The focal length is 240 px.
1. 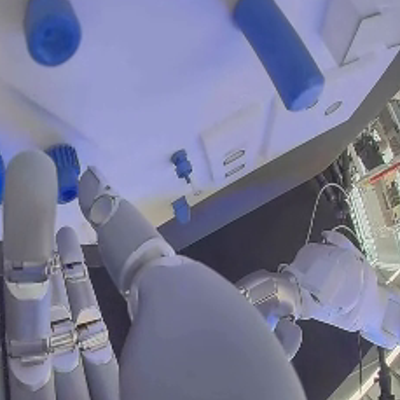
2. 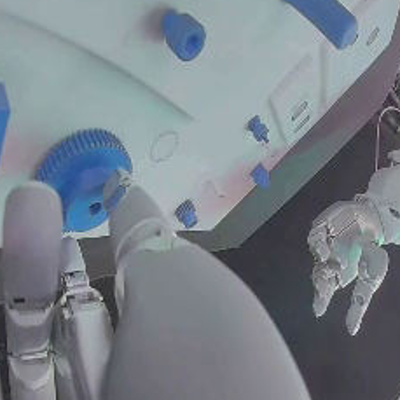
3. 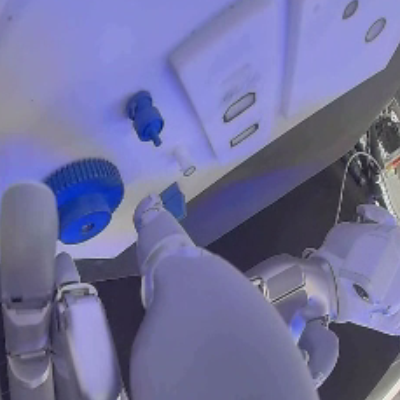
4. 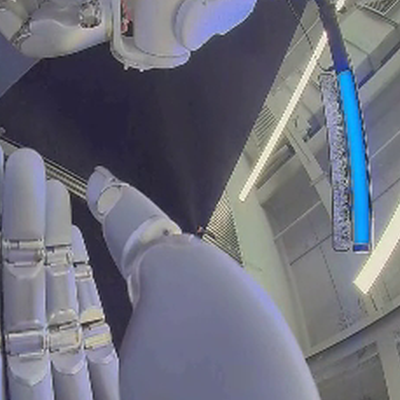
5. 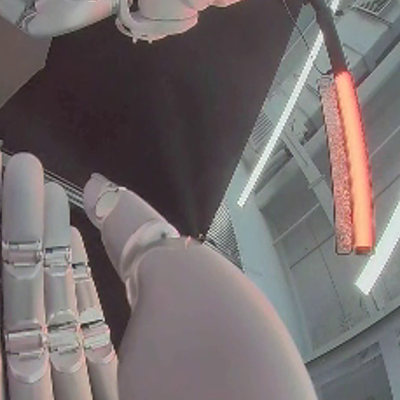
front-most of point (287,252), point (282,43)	point (282,43)
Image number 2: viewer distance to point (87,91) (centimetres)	10.1
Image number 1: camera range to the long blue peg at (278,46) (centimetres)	7.7
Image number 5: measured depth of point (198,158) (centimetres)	136.2
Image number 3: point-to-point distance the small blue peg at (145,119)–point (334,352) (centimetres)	23.6
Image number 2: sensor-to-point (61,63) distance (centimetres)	8.2
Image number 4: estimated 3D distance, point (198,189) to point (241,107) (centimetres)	46.9
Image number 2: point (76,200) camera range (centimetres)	11.0
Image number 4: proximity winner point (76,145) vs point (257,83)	point (76,145)
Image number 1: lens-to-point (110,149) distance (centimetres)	14.3
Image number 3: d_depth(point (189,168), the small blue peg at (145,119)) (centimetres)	5.9
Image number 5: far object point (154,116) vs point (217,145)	point (217,145)
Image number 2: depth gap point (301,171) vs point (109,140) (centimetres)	42.3
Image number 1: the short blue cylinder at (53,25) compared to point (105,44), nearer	short blue cylinder at (53,25)
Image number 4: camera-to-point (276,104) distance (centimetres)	351.3
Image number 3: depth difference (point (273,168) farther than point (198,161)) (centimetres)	14.9
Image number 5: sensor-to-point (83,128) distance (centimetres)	101.1
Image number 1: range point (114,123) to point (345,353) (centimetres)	171.9
